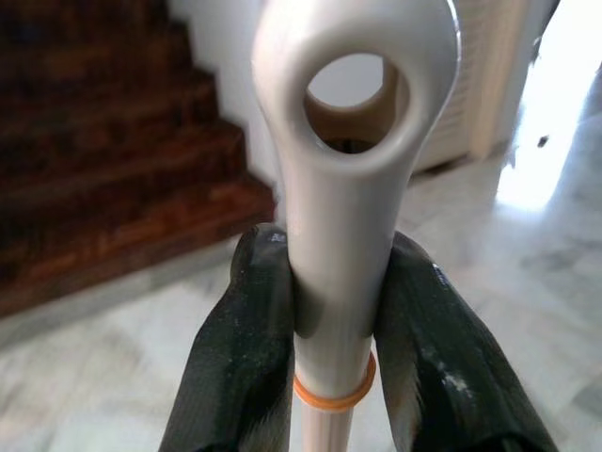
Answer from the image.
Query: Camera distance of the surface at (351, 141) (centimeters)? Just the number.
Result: 7.0
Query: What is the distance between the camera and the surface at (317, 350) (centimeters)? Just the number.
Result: 9.2
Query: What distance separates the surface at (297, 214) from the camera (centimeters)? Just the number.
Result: 6.9
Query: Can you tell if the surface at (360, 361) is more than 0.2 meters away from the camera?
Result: No.
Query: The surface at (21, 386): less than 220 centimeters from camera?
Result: Yes.
